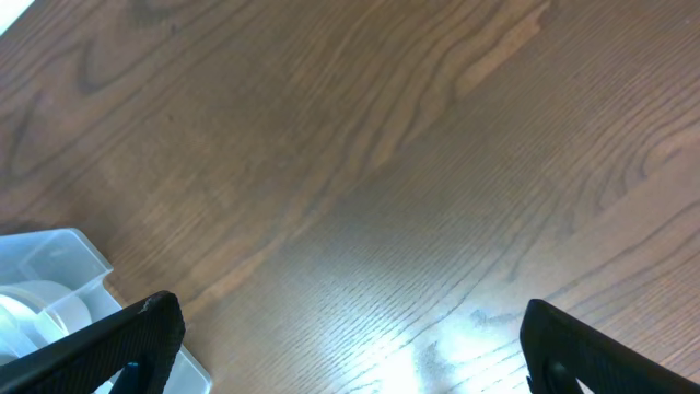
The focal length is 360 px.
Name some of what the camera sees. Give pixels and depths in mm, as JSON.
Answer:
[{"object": "bench", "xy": [439, 350], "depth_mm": 377}]

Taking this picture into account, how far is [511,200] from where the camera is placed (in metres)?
0.356

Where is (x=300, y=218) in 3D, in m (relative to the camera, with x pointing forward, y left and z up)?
(0.367, 0.048, -0.024)

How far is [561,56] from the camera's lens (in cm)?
33.9

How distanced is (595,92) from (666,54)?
7.2 cm

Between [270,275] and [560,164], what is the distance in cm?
31.6

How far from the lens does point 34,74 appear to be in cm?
36.1

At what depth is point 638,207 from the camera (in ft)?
1.155

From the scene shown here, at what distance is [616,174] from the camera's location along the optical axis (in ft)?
1.146

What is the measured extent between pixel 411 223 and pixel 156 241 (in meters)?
0.270

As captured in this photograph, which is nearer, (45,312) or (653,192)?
(45,312)

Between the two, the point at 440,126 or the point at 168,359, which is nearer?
the point at 168,359

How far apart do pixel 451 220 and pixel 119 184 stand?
13.68 inches

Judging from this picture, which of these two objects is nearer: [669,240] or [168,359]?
[168,359]

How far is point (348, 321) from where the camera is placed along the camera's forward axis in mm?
378

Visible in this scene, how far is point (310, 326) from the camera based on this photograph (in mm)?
380

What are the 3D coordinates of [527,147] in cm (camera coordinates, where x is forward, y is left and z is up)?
(35.0, -17.9, 4.8)

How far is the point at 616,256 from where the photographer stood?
1.175 feet
